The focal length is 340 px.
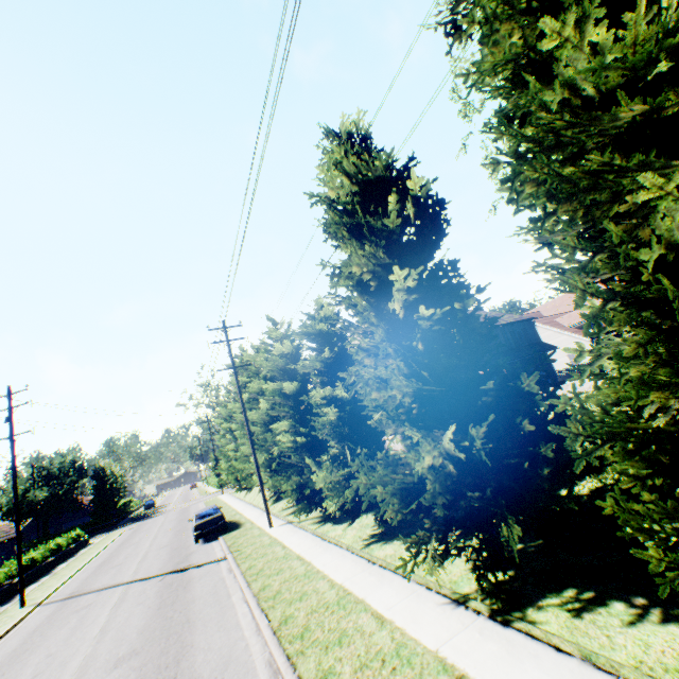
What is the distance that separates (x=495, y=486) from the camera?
21.9 feet

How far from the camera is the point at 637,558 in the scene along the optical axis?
6.34 m

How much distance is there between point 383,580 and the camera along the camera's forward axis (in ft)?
27.5

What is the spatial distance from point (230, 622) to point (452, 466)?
7.60 metres

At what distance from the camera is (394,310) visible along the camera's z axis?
9.19m

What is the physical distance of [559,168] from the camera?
4.21 metres

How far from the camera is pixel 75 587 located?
62.2 ft

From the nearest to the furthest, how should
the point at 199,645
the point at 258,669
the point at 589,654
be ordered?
the point at 589,654, the point at 258,669, the point at 199,645

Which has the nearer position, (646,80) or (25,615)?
(646,80)

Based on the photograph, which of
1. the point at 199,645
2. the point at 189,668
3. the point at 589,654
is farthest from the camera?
the point at 199,645

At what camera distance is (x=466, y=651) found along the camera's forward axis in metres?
5.29

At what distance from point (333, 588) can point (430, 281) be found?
320 inches

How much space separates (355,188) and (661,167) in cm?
652

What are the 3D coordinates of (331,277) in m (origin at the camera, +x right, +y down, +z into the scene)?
(-0.23, -1.82, 9.95)

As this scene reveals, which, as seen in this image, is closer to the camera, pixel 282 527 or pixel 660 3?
pixel 660 3

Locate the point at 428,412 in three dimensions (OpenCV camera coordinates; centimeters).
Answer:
(210, 172, 805)

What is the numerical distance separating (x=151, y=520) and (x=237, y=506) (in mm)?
21633

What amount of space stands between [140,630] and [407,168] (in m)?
15.8

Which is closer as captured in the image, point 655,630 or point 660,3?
point 660,3

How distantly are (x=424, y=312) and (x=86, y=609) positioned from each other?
1846cm

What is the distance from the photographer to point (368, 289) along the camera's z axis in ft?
27.8

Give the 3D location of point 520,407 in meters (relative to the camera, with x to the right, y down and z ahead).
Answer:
(3.47, 1.31, 6.51)

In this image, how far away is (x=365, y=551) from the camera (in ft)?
35.8
